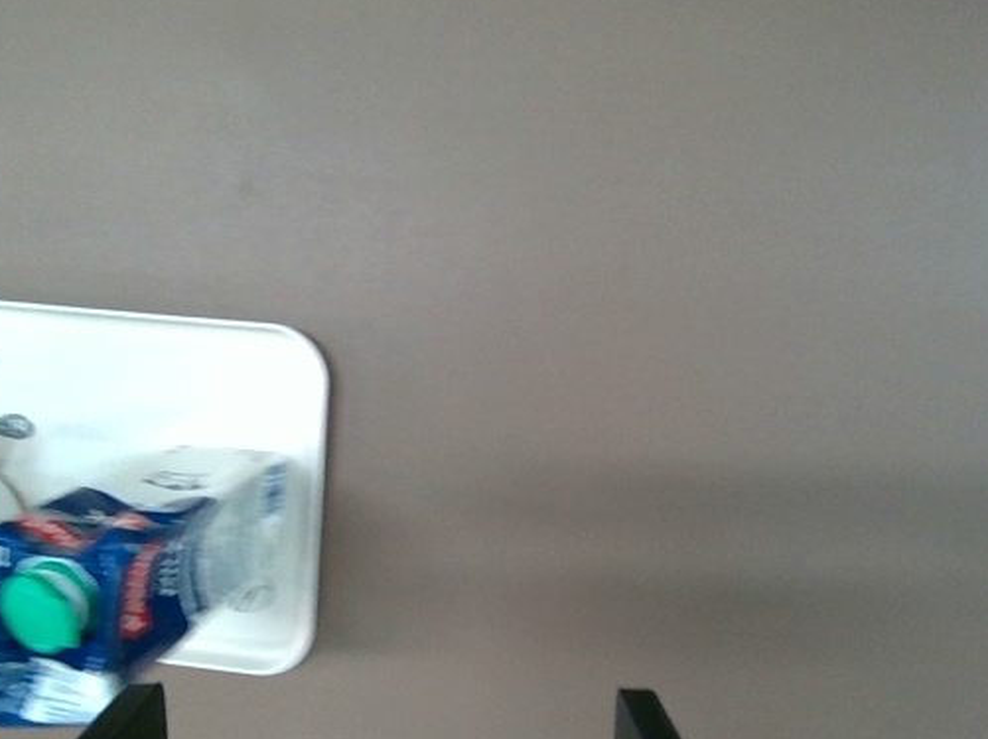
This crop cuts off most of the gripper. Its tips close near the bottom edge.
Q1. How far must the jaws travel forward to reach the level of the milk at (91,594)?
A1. Something like 11.9 centimeters.

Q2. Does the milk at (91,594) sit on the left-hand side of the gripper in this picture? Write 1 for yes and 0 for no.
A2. 1

